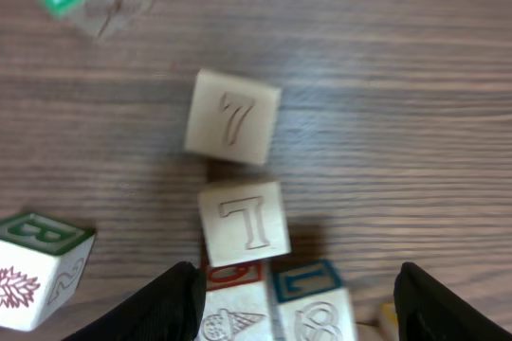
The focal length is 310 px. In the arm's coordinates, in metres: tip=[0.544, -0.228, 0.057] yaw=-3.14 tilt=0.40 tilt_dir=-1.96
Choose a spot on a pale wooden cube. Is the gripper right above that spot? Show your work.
Pale wooden cube: pixel (234, 102)
Where the gripper would land: (276, 250)
Offset right in the image ≈ -0.016 m
Offset up in the image ≈ 0.057 m
Image right, in the arm's axes = (cos(yaw), sin(yaw)) = (cos(-3.14), sin(-3.14)) = (-1.000, -0.002)
Image up, in the arm's axes = (-sin(yaw), cos(yaw)) = (0.002, -1.000)
Move = offset right × image right + offset up × image up = -0.016 × (-1.000, -0.002) + 0.057 × (0.002, -1.000) = (0.016, -0.057) m
Goal = tip + move = (0.544, -0.228) + (0.016, -0.057) = (0.560, -0.285) m
Length of the move = √(0.016² + (-0.057)²) = 0.059 m
Lined up (within 0.02 m)? 0.059 ≥ 0.02, so no
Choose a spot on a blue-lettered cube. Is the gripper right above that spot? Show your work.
Blue-lettered cube: pixel (314, 302)
Where the gripper would land: (276, 250)
Offset right in the image ≈ 0.016 m
Offset up in the image ≈ -0.022 m
Image right, in the arm's axes = (cos(yaw), sin(yaw)) = (cos(-3.14), sin(-3.14)) = (-1.000, -0.002)
Image up, in the arm's axes = (-sin(yaw), cos(yaw)) = (0.002, -1.000)
Move = offset right × image right + offset up × image up = 0.016 × (-1.000, -0.002) + (-0.022) × (0.002, -1.000) = (-0.016, 0.022) m
Goal = tip + move = (0.544, -0.228) + (-0.016, 0.022) = (0.528, -0.206) m
Length of the move = √((-0.016)² + 0.022²) = 0.027 m
Lined up (within 0.02 m)? 0.027 ≥ 0.02, so no
